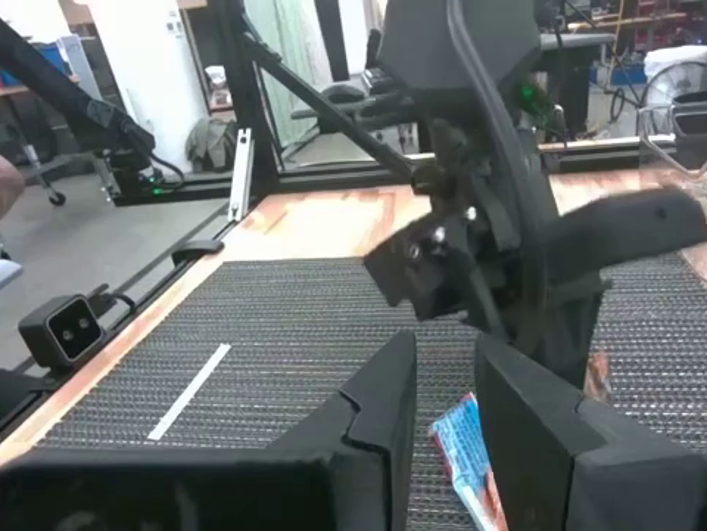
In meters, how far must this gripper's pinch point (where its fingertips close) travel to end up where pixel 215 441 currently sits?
0.26

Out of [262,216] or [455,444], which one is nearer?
[455,444]

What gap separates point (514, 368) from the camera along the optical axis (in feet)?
0.28

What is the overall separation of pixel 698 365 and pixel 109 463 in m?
0.37

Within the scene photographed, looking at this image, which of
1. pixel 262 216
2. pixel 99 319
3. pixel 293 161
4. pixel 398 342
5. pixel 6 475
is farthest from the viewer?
pixel 293 161

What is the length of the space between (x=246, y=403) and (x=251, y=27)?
0.56 metres

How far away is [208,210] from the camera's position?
34.66 inches

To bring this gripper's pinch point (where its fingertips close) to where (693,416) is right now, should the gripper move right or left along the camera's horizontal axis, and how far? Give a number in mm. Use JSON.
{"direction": "right", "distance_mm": 184}

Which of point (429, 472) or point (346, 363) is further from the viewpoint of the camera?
point (346, 363)

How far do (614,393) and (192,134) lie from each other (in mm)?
4673

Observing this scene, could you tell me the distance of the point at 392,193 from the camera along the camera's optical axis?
728mm

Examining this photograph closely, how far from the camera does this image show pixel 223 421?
1.117 feet

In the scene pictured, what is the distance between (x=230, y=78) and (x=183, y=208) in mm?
269

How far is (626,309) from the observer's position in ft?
1.23

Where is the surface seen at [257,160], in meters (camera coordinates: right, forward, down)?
(-0.153, 0.793, -0.170)

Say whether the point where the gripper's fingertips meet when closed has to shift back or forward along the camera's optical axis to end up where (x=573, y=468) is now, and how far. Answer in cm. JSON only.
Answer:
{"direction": "back", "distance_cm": 5.1}

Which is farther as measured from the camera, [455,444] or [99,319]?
[99,319]

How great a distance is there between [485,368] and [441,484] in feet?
0.65

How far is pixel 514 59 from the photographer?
18.7 centimetres

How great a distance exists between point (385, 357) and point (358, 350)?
11.84 inches

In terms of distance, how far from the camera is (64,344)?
414mm

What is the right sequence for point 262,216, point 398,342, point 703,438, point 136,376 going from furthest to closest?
point 262,216
point 136,376
point 703,438
point 398,342

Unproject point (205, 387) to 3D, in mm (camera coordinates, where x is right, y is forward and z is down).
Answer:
(-112, 379, 93)

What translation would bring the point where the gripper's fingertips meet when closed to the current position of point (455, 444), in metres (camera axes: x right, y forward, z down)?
(0.039, 0.168, 0.086)

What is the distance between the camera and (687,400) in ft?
0.92

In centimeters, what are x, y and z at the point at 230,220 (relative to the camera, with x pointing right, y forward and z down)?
(-17.8, 72.7, -6.6)

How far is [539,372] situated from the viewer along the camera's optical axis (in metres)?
0.08
